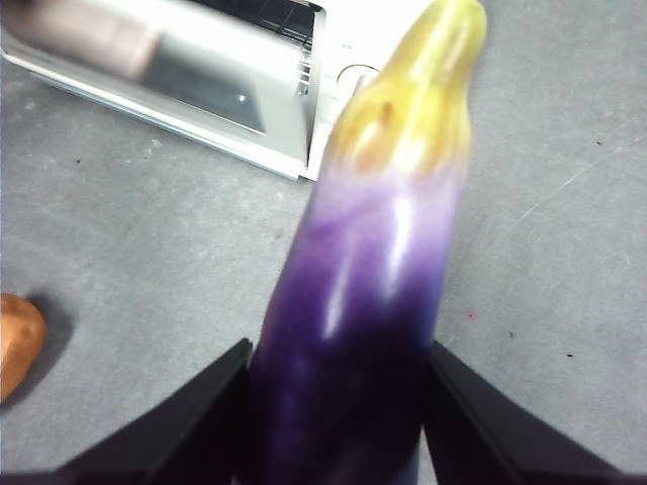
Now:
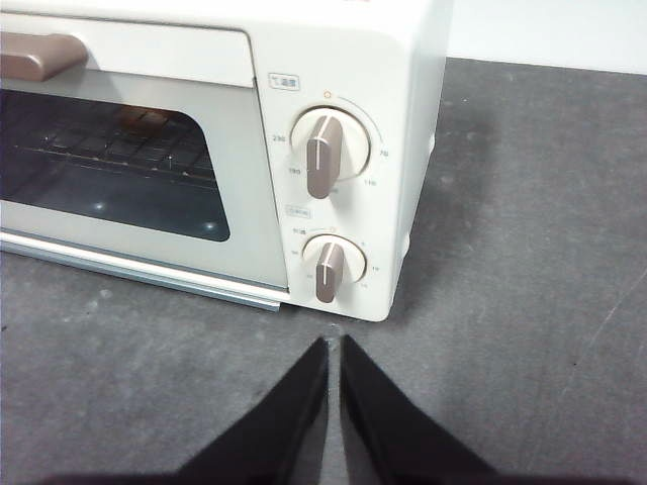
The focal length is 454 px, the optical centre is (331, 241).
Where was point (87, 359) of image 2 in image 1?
[151, 195]
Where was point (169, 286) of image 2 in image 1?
[209, 146]
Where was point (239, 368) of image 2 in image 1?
[264, 217]
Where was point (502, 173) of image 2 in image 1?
[485, 80]
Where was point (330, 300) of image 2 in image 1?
hidden
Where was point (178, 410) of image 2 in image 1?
[223, 240]
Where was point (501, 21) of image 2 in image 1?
out of view
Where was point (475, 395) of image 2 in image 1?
hidden
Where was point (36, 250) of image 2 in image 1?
[96, 98]
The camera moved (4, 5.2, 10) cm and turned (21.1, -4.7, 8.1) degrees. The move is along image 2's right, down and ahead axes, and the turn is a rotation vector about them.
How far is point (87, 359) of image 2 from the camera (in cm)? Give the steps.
Same point in image 1: (151, 195)
Lens distortion: small
Corrected for the turn = (151, 195) rotated by (-21.1, 4.7, -8.1) degrees = (194, 388)
Parallax in x = 194 − 87 = 107 px
Pixels from centre = 194 − 331 = -137 px
Depth = (focal length × move right − pixels from centre × move ahead) / parallax = (454 × 4 − (-137) × 10) / 107 = (1816 − (-1370)) / 107 = 3186 / 107 = 29.8 cm
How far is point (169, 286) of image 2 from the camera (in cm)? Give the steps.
Same point in image 1: (209, 146)
Lens distortion: small
Corrected for the turn = (209, 146) rotated by (-21.1, 4.7, -8.1) degrees = (249, 330)
Parallax in x = 249 − 169 = 80 px
Pixels from centre = 249 − 331 = -82 px
Depth = (focal length × move right − pixels from centre × move ahead) / parallax = (454 × 4 − (-82) × 10) / 80 = (1816 − (-820)) / 80 = 2636 / 80 = 33.0 cm
